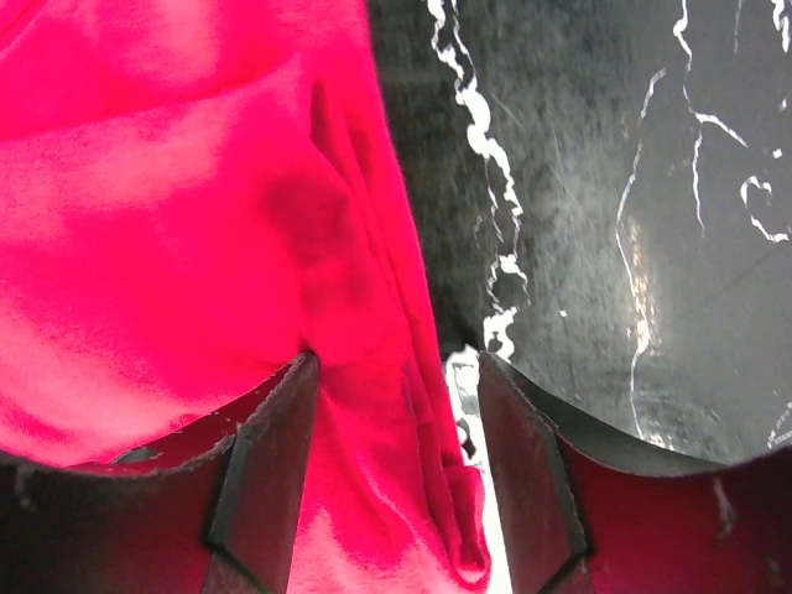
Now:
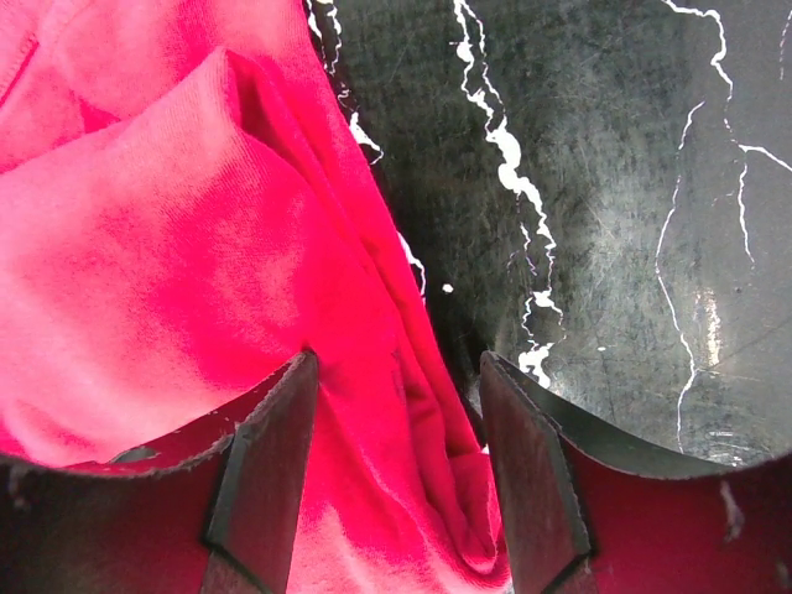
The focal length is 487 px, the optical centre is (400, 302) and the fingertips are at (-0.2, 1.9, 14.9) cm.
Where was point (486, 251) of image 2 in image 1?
[454, 216]
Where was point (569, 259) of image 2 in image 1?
[535, 224]
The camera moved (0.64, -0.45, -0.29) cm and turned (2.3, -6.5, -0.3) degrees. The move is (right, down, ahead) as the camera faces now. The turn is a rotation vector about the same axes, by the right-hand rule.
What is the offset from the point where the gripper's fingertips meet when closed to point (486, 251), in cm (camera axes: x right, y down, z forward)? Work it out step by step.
Same point in image 1: (454, 216)
Lens distortion: small
Corrected for the turn = (454, 216) rotated by (-2.3, 6.5, 0.3) degrees = (511, 235)
Disparity in x = 511 − 486 = 25 px
Pixels from centre = 511 − 400 = 111 px
Depth = (focal length × move right − pixels from centre × move ahead) / disparity = (487 × 0.64 − 111 × (-0.29)) / 25 = (311.68 − (-32.19)) / 25 = 343.87 / 25 = 13.8 cm
Right of the camera = (x − centre x) × depth / focal length = (486 − 400) × 13.8 / 487 = 2.4 cm
Down from the camera = (y − centre y) × depth / focal length = (251 − 302) × 13.8 / 487 = -1.4 cm
From the fingertips = (right, down, depth) − fingertips = (2.4, -1.4, 13.8) − (-0.2, 1.9, 14.9) = (2.6, -3.3, -1.1) cm
Would the fingertips close on that exact spot? no
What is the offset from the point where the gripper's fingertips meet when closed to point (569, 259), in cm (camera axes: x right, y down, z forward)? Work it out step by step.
Same point in image 1: (535, 224)
Lens distortion: small
Corrected for the turn = (535, 224) rotated by (-2.3, 6.5, 0.3) degrees = (596, 242)
Disparity in x = 596 − 569 = 27 px
Pixels from centre = 596 − 400 = 196 px
Depth = (focal length × move right − pixels from centre × move ahead) / disparity = (487 × 0.64 − 196 × (-0.29)) / 27 = (311.68 − (-56.84)) / 27 = 368.52 / 27 = 13.6 cm
Right of the camera = (x − centre x) × depth / focal length = (569 − 400) × 13.6 / 487 = 4.7 cm
Down from the camera = (y − centre y) × depth / focal length = (259 − 302) × 13.6 / 487 = -1.2 cm
From the fingertips = (right, down, depth) − fingertips = (4.7, -1.2, 13.6) − (-0.2, 1.9, 14.9) = (4.9, -3.1, -1.3) cm
Would the fingertips close on that exact spot? no
